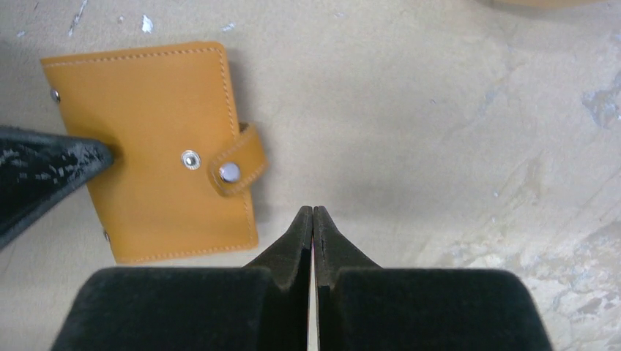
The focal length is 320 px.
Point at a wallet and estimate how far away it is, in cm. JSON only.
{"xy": [145, 100], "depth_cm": 14.3}
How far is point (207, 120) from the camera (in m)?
0.149
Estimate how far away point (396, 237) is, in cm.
20.7
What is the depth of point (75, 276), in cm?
17.9
